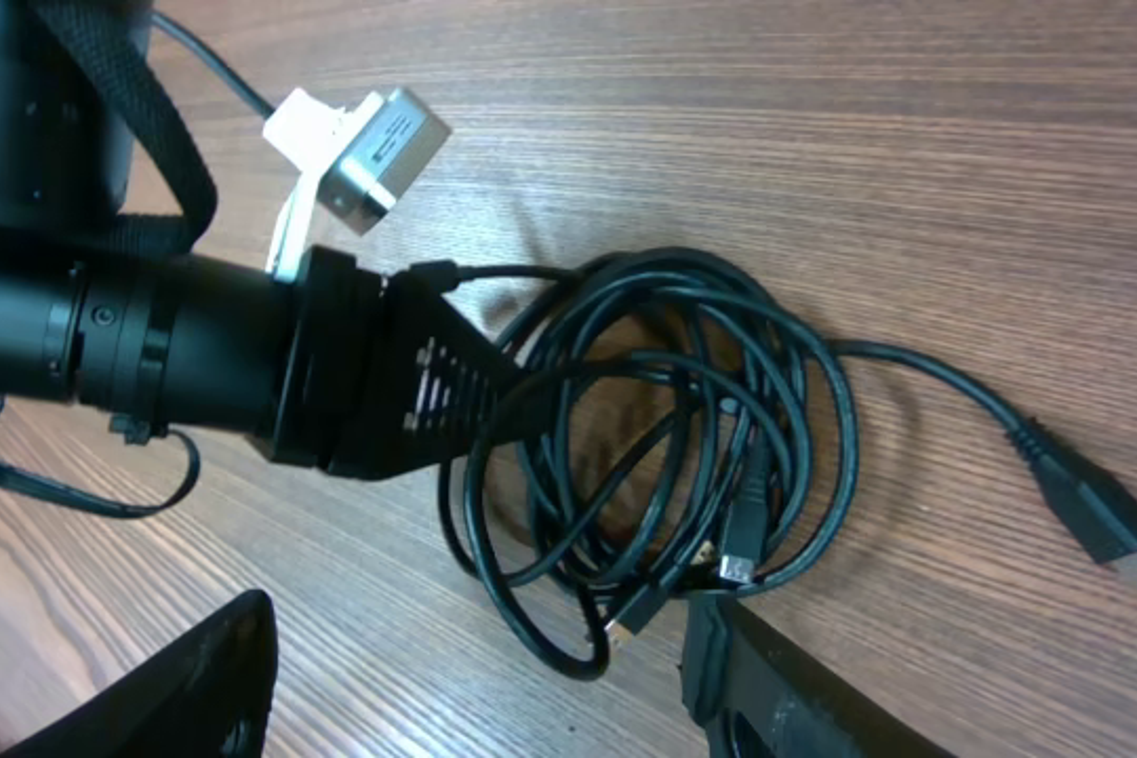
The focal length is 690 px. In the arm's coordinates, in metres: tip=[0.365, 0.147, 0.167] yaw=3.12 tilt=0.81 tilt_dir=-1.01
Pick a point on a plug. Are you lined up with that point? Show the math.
Plug: pixel (1093, 504)
Where the gripper would land if it went straight down: (724, 573)
Offset right in the image ≈ 0.099 m
Offset up in the image ≈ 0.021 m
Image right, in the arm's axes = (cos(yaw), sin(yaw)) = (cos(3.12), sin(3.12)) = (-1.000, 0.022)
Image up, in the arm's axes = (-sin(yaw), cos(yaw)) = (-0.022, -1.000)
Move = offset right × image right + offset up × image up = 0.099 × (-1.000, 0.022) + 0.021 × (-0.022, -1.000) = (-0.099, -0.019) m
Goal = tip + move = (0.365, 0.147) + (-0.099, -0.019) = (0.266, 0.128) m
Length of the move = √((-0.099)² + (-0.019)²) = 0.101 m
Lined up (within 0.02 m)? 0.101 ≥ 0.02, so no
